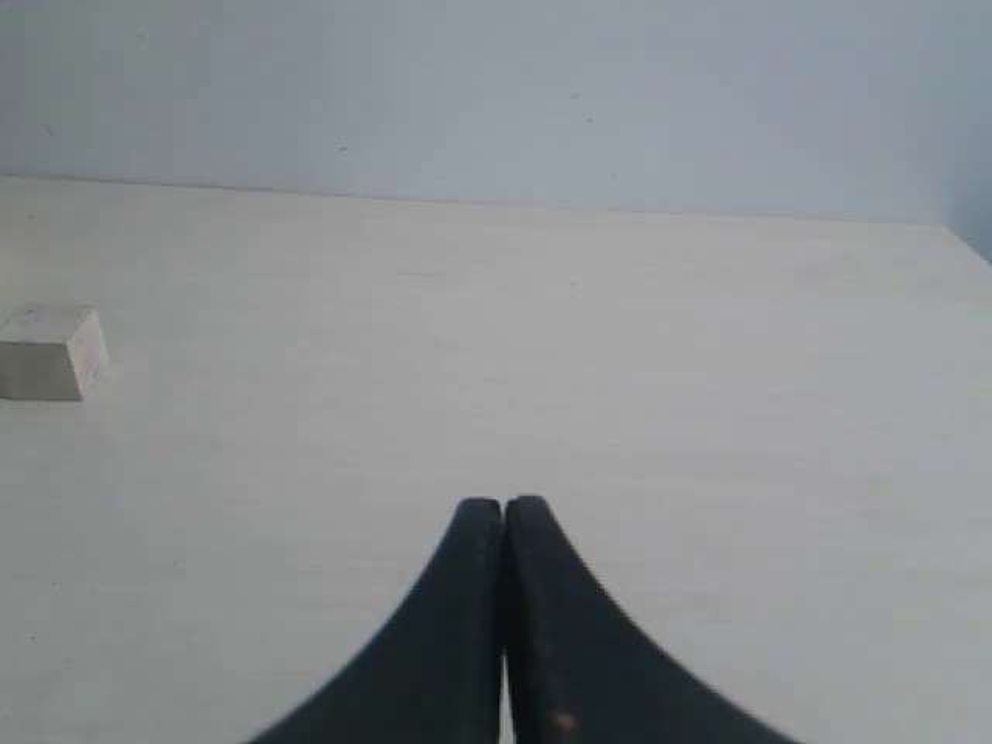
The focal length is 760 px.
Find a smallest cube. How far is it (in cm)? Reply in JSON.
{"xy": [53, 352], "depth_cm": 40.2}
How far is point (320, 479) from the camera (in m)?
0.383
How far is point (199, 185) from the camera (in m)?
0.671
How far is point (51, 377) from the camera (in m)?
0.411
